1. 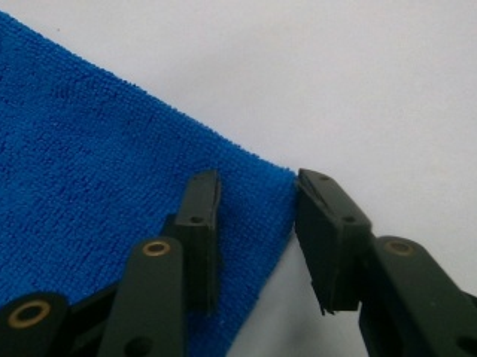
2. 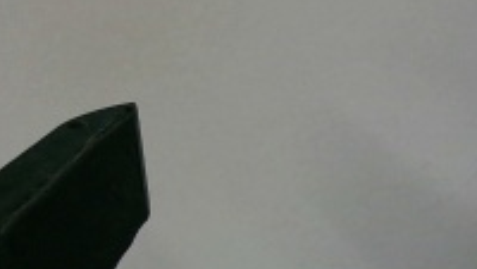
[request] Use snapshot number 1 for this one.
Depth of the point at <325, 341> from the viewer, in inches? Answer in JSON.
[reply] {"answer_in": 4.0}
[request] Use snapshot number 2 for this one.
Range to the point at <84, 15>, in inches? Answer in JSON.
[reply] {"answer_in": 9.9}
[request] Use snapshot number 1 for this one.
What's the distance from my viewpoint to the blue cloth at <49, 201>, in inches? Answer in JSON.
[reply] {"answer_in": 3.7}
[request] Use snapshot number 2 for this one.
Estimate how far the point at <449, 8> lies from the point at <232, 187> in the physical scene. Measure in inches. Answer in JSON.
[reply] {"answer_in": 3.9}
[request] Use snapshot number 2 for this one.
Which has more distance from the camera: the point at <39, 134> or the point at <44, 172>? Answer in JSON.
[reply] {"answer": "point at <39, 134>"}
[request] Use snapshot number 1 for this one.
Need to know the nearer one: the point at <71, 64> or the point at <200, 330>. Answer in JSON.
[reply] {"answer": "point at <200, 330>"}
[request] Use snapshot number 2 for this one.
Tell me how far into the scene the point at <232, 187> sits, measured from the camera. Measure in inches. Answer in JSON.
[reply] {"answer_in": 6.6}
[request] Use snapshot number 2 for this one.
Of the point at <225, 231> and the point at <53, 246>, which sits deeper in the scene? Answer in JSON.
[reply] {"answer": "point at <225, 231>"}
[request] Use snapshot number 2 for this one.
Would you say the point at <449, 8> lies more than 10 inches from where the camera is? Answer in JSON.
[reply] {"answer": false}
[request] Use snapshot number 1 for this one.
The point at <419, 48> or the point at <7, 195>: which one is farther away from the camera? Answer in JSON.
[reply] {"answer": "point at <419, 48>"}
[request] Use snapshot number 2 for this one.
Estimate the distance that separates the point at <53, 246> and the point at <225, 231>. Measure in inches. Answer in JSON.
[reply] {"answer_in": 3.5}
